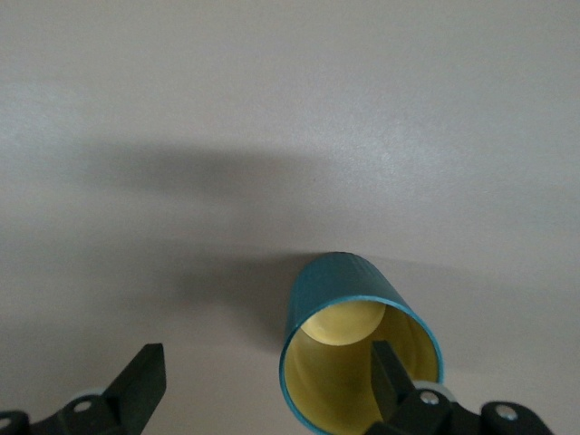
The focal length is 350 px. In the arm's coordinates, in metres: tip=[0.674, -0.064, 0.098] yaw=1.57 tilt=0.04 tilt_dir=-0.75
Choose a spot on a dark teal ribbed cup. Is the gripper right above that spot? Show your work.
Dark teal ribbed cup: pixel (339, 290)
Spot straight below the gripper: (280, 279)
Gap right in the picture ≈ 0.035 m
Gap up in the picture ≈ 0.019 m, after correcting for the viewing angle (in raw pixels, the point is below the landing spot)
Picture right, in the arm's axes = (cos(yaw), sin(yaw)) = (cos(1.57), sin(1.57)) = (0.001, 1.000)
Picture up, in the arm's axes = (-sin(yaw), cos(yaw)) = (-1.000, 0.001)
Move = gap right · picture right + gap up · picture up = 0.035 · (0.001, 1.000) + 0.019 · (-1.000, 0.001) = (-0.019, 0.035) m
Goal = tip + move = (0.674, -0.064) + (-0.019, 0.035) = (0.655, -0.029) m
Length of the move = √((-0.019)² + 0.035²) = 0.040 m
Lined up (within 0.02 m)? 0.040 ≥ 0.02, so no
